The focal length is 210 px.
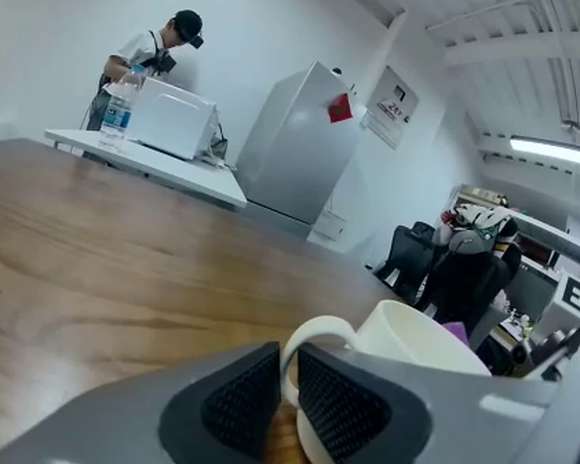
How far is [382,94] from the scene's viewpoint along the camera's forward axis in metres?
1.56

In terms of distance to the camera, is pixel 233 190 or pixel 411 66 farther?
pixel 411 66

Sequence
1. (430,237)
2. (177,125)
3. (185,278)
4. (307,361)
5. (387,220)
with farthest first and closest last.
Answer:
1. (387,220)
2. (430,237)
3. (177,125)
4. (185,278)
5. (307,361)

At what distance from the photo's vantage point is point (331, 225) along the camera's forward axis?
1.89 metres

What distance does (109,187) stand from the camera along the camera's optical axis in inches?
11.29

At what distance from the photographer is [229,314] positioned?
0.587 feet

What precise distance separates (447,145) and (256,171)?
7.902 ft

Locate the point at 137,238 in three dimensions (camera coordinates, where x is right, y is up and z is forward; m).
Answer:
(-0.177, -0.007, 0.209)

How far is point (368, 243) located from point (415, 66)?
1.86 meters

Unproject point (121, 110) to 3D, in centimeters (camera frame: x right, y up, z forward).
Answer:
(-41.7, 31.0, 39.5)

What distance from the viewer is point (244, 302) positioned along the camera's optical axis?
0.21 meters

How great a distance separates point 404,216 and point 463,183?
1391 mm

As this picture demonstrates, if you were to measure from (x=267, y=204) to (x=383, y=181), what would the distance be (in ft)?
4.25

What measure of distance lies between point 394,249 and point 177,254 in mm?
2091

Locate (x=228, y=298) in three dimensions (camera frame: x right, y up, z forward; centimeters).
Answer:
(-6.3, -6.8, 20.1)

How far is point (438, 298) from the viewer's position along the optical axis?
101.9cm

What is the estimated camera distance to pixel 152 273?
0.17 metres

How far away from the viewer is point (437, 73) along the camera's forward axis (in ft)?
5.33

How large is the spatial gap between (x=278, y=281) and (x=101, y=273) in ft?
0.69

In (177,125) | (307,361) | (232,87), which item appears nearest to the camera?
(307,361)

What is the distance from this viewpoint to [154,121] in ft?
2.26

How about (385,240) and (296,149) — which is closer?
(296,149)

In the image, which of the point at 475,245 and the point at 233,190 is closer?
the point at 233,190
